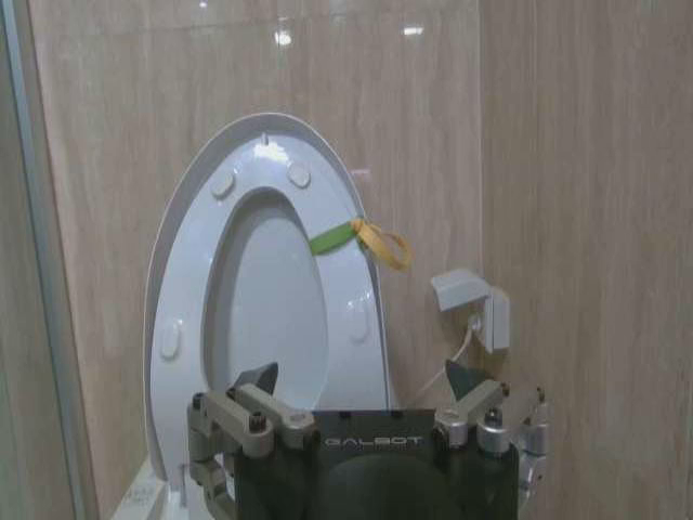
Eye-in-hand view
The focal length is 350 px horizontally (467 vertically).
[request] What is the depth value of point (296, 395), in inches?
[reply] around 24.4 inches
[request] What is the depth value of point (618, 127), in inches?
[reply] around 17.9 inches
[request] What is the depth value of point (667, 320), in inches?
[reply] around 15.6 inches
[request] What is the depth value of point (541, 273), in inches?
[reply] around 25.0 inches
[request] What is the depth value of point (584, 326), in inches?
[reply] around 20.9 inches
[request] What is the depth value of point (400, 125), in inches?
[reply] around 34.3 inches
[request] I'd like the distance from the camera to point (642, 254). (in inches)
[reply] around 16.7 inches
